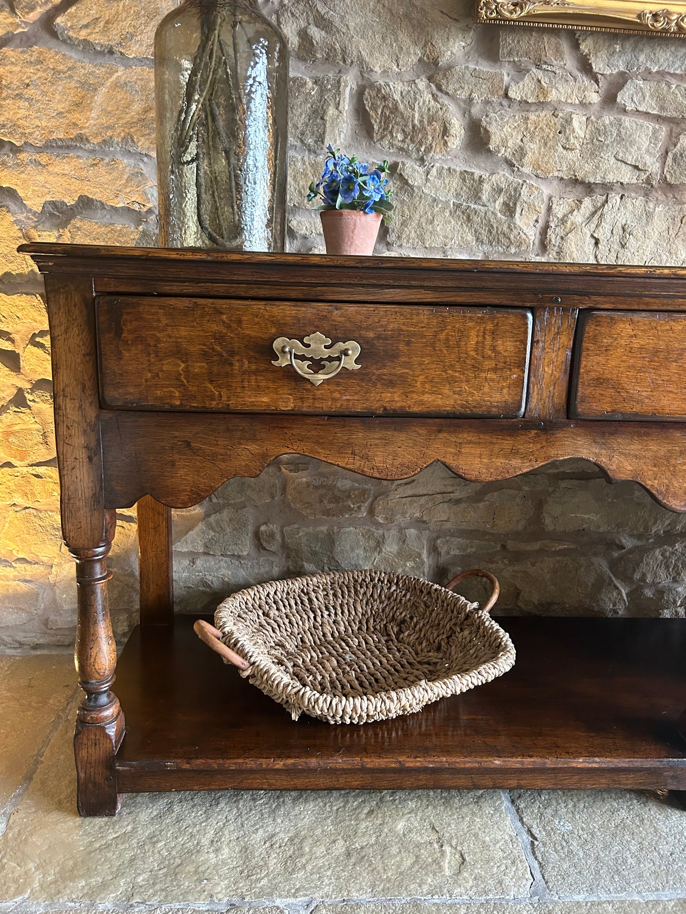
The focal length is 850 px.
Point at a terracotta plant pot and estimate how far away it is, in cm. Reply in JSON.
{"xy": [350, 231], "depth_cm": 122.4}
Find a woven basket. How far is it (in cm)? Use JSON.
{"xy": [360, 643], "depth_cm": 148.0}
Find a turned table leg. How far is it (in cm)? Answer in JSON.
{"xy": [95, 685], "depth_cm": 116.6}
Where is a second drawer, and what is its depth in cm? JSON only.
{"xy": [251, 380], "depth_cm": 108.7}
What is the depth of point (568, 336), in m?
1.105
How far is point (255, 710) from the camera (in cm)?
129.9
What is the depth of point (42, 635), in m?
1.655
